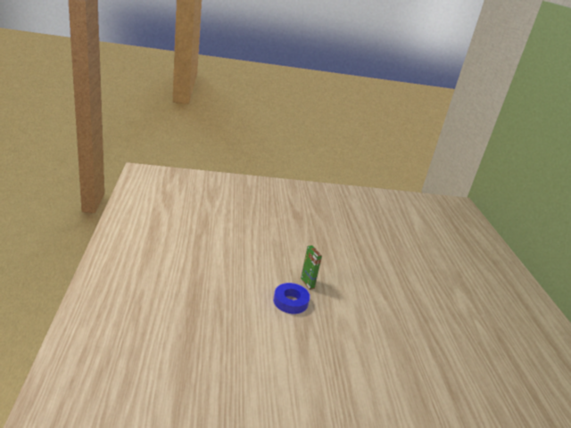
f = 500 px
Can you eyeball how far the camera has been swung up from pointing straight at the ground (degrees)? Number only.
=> 60
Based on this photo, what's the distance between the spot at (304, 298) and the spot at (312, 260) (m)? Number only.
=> 0.074
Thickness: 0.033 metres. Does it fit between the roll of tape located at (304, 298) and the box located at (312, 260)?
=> No.
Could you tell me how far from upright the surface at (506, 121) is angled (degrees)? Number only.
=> 0
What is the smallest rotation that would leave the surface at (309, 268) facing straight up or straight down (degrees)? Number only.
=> 89
